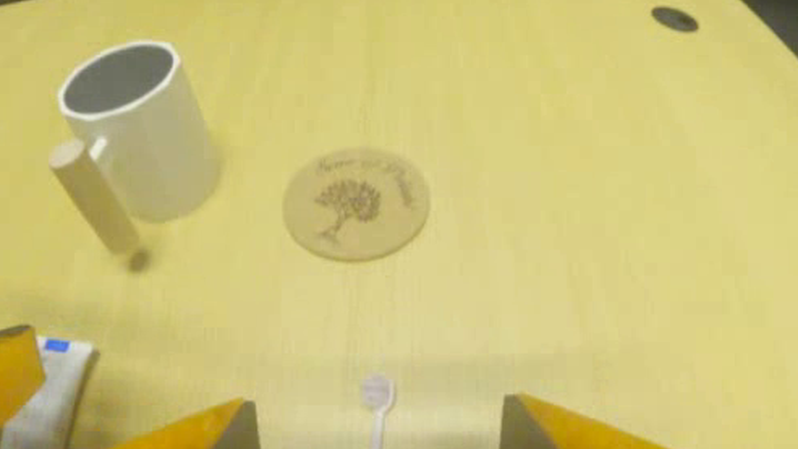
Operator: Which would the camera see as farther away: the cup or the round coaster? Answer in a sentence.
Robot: Of the cup and the round coaster, the more distant from the viewpoint is the round coaster.
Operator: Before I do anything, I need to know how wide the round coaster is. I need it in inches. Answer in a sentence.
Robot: Width-wise, the round coaster comes in at 3.7 inches.
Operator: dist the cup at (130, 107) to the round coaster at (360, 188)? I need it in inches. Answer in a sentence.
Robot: In the real scene, the cup at (130, 107) and the round coaster at (360, 188) are separated by 6.2 inches, point to point.
